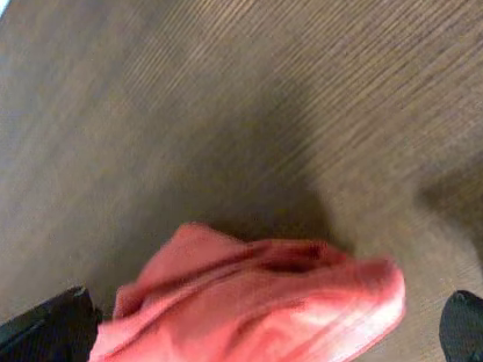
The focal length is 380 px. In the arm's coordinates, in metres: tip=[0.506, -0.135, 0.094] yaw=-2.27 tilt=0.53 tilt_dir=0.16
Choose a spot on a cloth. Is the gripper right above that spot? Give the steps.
Cloth: pixel (267, 309)
Going straight down, the gripper lands at: (351, 225)
Error right in the image ≈ -0.017 m
Error up in the image ≈ -0.020 m
Image right, in the arm's axes = (cos(yaw), sin(yaw)) = (cos(-2.27), sin(-2.27)) = (-0.644, -0.765)
Image up, in the arm's axes = (-sin(yaw), cos(yaw)) = (0.765, -0.644)
Move = error right × image right + error up × image up = -0.017 × (-0.644, -0.765) + (-0.020) × (0.765, -0.644) = (-0.004, 0.026) m
Goal = tip + move = (0.506, -0.135) + (-0.004, 0.026) = (0.502, -0.109) m
Distance to move = √((-0.004)² + 0.026²) = 0.026 m
Lined up (within 0.02 m)? 0.026 ≥ 0.02, so no
